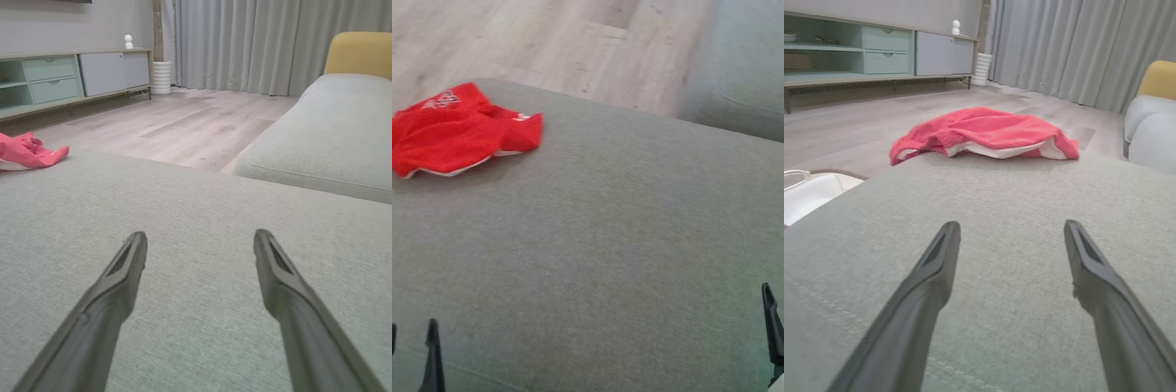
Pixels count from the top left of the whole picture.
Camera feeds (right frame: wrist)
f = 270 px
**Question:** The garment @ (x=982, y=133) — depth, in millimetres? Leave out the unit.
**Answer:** 400

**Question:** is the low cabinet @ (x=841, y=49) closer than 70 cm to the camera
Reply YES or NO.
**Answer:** NO

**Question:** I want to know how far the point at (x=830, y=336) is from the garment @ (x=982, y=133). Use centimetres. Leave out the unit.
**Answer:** 30.5

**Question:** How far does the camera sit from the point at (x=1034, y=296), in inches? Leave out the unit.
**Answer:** 7.6

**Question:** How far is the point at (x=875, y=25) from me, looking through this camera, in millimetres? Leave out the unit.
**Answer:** 1798

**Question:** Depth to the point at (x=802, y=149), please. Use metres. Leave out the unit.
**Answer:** 1.210

